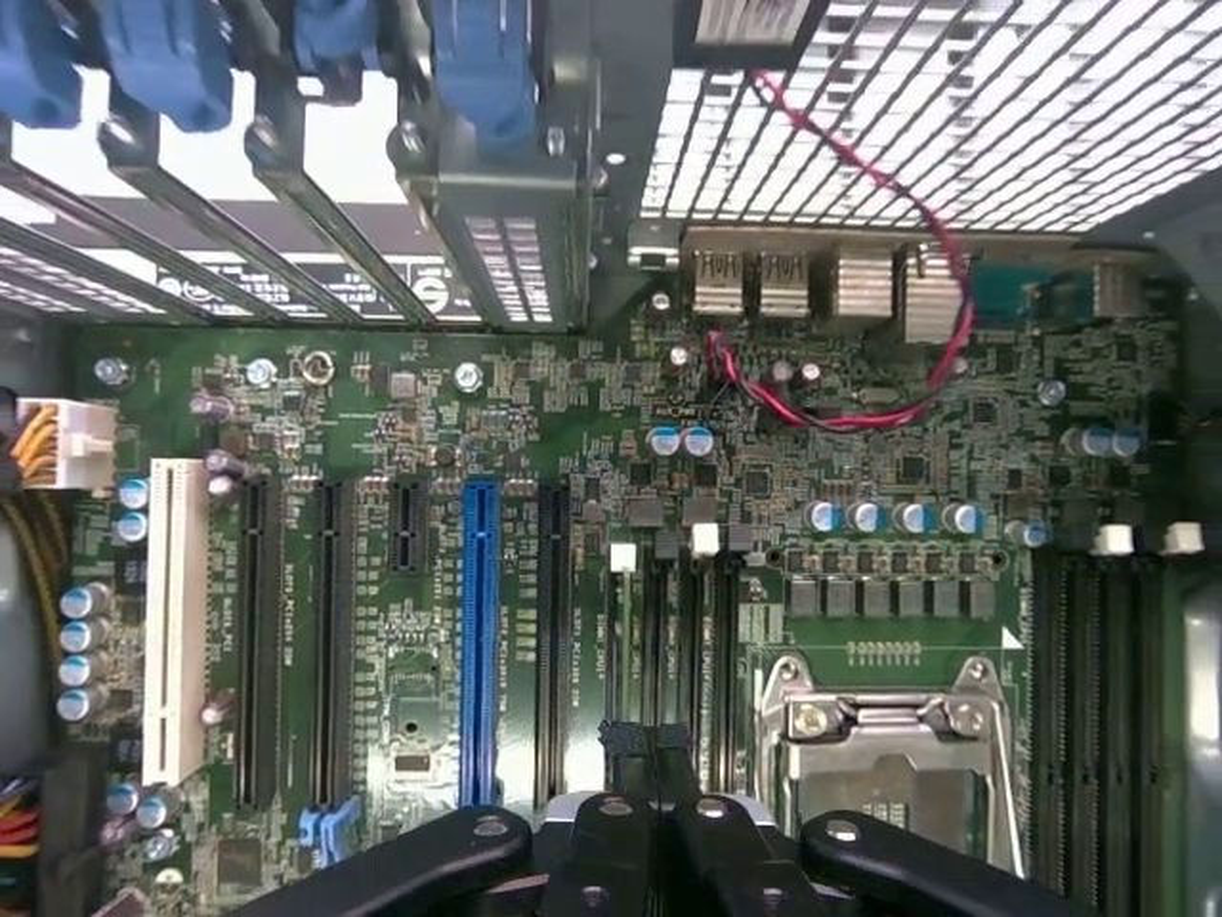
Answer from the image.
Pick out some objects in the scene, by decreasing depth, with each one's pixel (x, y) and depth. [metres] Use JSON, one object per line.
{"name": "black memory slot", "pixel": [1121, 872], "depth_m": 0.216}
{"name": "black memory slot", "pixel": [1085, 606], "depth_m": 0.216}
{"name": "black memory slot", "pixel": [690, 633], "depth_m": 0.214}
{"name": "green motherboard", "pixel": [436, 566], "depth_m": 0.213}
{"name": "blue expansion slot", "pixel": [480, 499], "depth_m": 0.206}
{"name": "black memory slot", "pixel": [333, 583], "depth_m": 0.206}
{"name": "black memory slot", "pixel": [554, 600], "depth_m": 0.205}
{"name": "black expansion slot", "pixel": [409, 512], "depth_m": 0.204}
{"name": "black memory slot", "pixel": [728, 568], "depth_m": 0.204}
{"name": "black expansion slot", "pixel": [260, 505], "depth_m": 0.204}
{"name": "silver capacitor", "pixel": [86, 600], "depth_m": 0.201}
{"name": "silver capacitor", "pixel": [205, 405], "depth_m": 0.200}
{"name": "silver capacitor", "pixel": [216, 461], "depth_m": 0.200}
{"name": "blue plastic latch", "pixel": [335, 828], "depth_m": 0.198}
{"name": "white PCI slot", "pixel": [178, 501], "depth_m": 0.197}
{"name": "white power connector", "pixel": [83, 451], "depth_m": 0.192}
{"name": "blue plastic latch", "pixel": [170, 58], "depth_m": 0.092}
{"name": "blue plastic latch", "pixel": [482, 56], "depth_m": 0.091}

